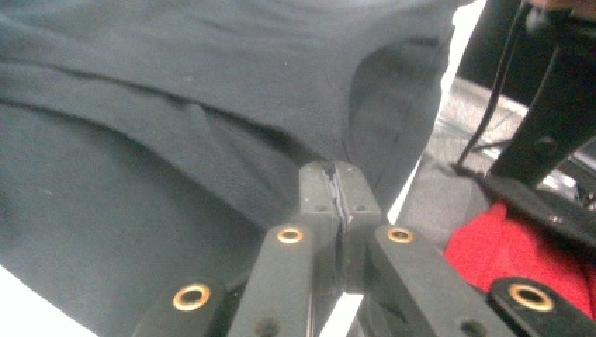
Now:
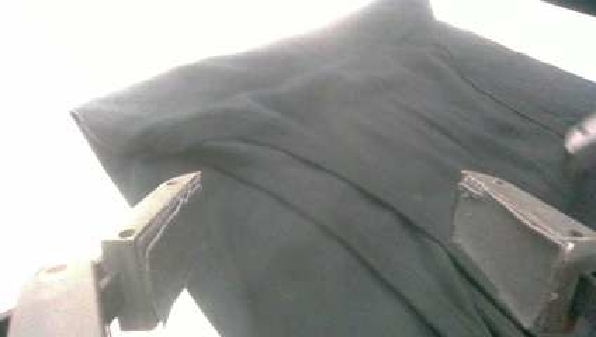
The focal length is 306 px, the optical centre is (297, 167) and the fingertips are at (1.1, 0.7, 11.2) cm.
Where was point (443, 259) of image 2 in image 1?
[198, 115]
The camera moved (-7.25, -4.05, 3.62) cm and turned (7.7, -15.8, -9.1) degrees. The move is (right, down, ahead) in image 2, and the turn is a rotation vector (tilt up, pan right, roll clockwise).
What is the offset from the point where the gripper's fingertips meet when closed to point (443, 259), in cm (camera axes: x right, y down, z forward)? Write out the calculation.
In image 1: (198, 115)
Lens distortion: small
Corrected for the turn = (198, 115) rotated by (-7.7, 15.8, 9.1) degrees = (292, 151)
Disparity in x = 292 - 443 = -151 px
Pixels from centre = 292 - 297 = -5 px
Depth = (focal length * move right - pixels from centre * move ahead) / disparity = (306 * (-7.25) - (-5) * 3.62) / (-151) = (-2218.5 - (-18.1)) / (-151) = -2200.4 / (-151) = 14.6 cm
Right of the camera = (x - centre x) * depth / focal length = (443 - 297) * 14.6 / 306 = 7.0 cm
Down from the camera = (y - centre y) * depth / focal length = (259 - 167) * 14.6 / 306 = 4.4 cm
Offset = (right, down, depth) - fingertips = (7.0, 4.4, 14.6) - (1.1, 0.7, 11.2) = (5.9, 3.7, 3.4) cm
Would closing now pinch that exact spot? no
